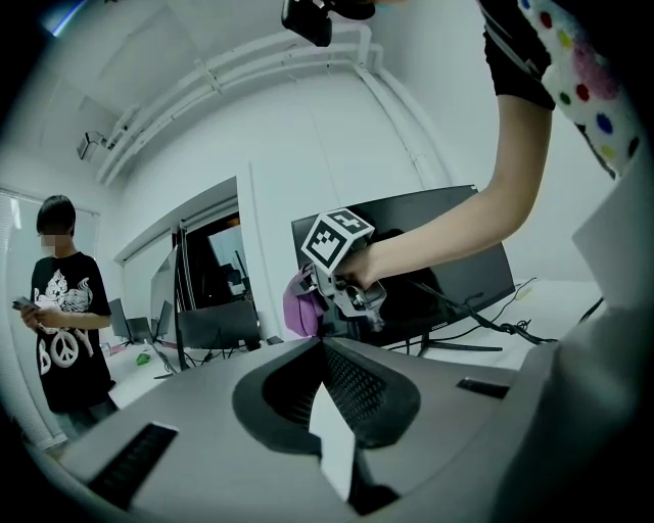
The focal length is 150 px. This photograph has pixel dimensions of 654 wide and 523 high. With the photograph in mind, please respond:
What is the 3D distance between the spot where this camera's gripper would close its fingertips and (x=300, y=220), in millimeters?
361

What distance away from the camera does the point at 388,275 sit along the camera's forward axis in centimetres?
22.0

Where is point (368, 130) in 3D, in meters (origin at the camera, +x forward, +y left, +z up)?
(0.828, -0.294, 0.869)

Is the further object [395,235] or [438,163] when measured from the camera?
[438,163]

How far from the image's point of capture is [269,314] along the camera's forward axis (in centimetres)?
77.8

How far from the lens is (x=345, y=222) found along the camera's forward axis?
8.51 inches

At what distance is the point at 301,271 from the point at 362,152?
0.886m

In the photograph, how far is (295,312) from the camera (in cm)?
31.7

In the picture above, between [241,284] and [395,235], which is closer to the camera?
[395,235]

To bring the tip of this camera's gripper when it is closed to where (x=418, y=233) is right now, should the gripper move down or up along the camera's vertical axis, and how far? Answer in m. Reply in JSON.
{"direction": "up", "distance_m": 0.092}

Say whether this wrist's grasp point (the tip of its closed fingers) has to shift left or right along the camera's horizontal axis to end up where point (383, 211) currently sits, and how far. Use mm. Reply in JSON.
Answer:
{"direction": "right", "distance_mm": 154}

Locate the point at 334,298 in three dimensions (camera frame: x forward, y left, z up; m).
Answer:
(0.256, -0.018, -0.065)

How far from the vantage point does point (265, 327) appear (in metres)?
0.771

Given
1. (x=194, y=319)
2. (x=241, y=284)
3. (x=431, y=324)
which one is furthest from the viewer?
(x=241, y=284)

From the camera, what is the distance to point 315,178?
2.734 ft

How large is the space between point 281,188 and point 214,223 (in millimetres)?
707

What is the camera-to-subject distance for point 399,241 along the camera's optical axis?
20.8 cm

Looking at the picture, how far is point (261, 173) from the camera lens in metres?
0.864

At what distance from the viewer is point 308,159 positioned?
0.845 meters

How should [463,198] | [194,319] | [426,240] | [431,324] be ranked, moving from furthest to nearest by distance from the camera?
[194,319] > [463,198] > [431,324] > [426,240]

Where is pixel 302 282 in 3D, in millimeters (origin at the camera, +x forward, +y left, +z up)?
(276, 39, -40)

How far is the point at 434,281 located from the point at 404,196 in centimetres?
24.8

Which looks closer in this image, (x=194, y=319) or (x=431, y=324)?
(x=431, y=324)

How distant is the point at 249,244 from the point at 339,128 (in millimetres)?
953

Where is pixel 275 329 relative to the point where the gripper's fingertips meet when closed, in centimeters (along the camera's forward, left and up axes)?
(66.1, 27.1, -31.9)

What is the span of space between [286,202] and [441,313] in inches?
33.84

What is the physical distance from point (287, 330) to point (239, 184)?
3.027ft
